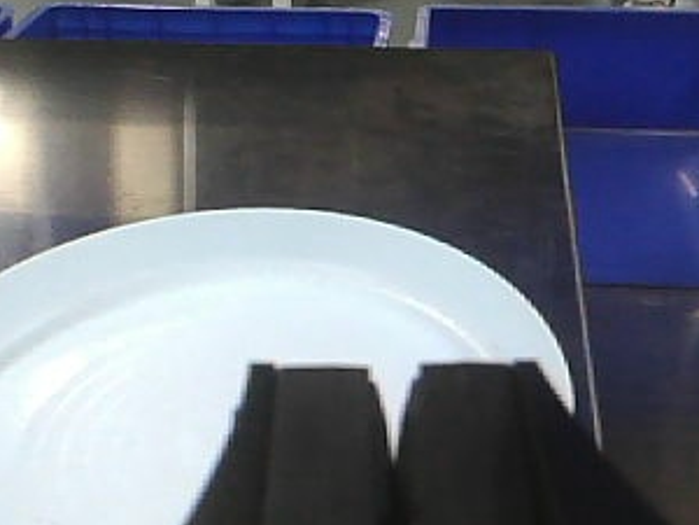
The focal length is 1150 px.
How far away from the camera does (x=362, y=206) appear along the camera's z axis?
43.1cm

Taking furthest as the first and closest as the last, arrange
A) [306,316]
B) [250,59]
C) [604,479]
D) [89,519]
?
[250,59], [306,316], [89,519], [604,479]

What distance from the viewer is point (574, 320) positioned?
0.359m

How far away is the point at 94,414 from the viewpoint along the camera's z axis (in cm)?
33.1

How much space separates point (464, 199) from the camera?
1.416 ft

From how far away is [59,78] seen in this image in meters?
0.539

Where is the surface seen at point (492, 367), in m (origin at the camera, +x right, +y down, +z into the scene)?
(0.014, 0.010, 0.116)

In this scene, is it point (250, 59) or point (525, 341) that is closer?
point (525, 341)

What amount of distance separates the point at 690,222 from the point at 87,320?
28.68 inches

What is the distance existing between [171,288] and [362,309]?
0.205 ft

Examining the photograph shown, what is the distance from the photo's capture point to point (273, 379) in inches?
4.43

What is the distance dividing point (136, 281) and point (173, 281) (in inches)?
0.47

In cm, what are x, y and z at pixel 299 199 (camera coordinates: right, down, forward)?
(-1.9, -2.4, 43.7)

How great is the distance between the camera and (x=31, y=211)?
0.435 m

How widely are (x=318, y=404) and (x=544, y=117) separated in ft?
1.303

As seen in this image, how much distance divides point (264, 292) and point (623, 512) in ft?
0.951

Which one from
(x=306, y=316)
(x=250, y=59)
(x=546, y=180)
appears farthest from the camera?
(x=250, y=59)

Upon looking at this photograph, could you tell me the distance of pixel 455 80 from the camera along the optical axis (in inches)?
20.68

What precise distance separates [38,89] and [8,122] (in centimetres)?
3.4

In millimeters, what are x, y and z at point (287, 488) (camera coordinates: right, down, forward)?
(-5, 18, 96)

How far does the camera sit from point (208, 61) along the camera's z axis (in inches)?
21.77

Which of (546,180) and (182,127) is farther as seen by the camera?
(182,127)

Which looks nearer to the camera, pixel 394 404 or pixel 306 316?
pixel 394 404
